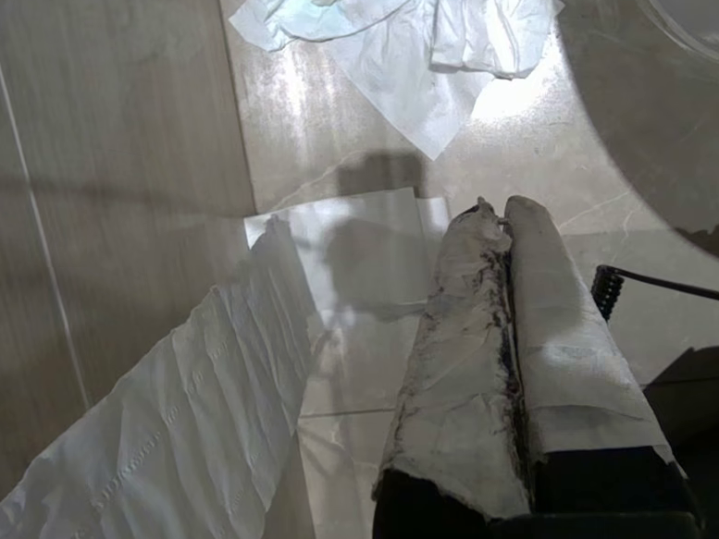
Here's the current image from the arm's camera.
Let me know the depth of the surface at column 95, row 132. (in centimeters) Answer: 35.4 cm.
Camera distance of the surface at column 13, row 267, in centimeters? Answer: 28.5 cm.
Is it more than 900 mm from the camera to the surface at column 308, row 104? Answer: No.
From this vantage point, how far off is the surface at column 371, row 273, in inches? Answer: 23.0 in.
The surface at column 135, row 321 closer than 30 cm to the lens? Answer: No.
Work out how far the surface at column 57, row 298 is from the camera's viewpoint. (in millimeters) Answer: 310 mm.
